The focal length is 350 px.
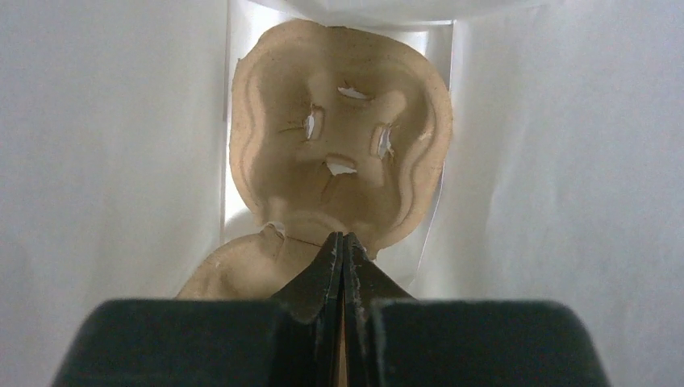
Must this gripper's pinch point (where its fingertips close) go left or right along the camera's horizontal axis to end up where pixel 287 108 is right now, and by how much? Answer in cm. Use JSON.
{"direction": "left", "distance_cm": 3.1}

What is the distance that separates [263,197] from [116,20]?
0.190 metres

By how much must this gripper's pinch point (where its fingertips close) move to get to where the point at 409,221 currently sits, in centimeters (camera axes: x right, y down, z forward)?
(3.6, -0.5, 4.1)

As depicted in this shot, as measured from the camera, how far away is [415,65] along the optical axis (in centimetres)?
18.4

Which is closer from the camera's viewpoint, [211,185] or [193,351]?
[193,351]

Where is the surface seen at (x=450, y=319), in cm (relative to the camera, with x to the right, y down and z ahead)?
(1.0, 1.2, 3.3)

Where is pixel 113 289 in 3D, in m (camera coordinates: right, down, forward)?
(-0.174, 0.069, 0.259)

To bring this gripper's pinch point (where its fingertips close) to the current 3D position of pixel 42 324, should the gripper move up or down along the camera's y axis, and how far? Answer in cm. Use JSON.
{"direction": "down", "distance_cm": 7.6}

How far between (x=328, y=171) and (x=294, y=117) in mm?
36

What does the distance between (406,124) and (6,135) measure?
11.30 inches

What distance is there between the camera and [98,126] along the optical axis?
0.255 meters

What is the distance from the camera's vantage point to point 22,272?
0.837ft

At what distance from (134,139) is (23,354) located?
7.06 inches

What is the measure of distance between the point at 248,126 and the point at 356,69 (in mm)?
66

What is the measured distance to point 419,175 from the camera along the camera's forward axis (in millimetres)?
193

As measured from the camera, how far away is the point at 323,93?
196 millimetres

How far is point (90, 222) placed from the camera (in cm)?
25.7

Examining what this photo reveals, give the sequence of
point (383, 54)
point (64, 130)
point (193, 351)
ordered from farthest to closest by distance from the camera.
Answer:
point (64, 130), point (383, 54), point (193, 351)

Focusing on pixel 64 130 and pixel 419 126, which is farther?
pixel 64 130

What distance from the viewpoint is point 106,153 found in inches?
10.06

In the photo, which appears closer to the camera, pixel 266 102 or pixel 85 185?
pixel 266 102

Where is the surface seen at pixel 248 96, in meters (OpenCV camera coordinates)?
(-0.051, -0.053, 0.182)

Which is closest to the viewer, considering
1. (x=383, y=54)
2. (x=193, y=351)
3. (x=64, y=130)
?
(x=193, y=351)

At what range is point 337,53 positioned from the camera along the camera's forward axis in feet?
0.614

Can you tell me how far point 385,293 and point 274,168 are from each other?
125 millimetres

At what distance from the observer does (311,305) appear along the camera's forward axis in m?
0.076

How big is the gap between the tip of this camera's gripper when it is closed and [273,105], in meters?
0.086
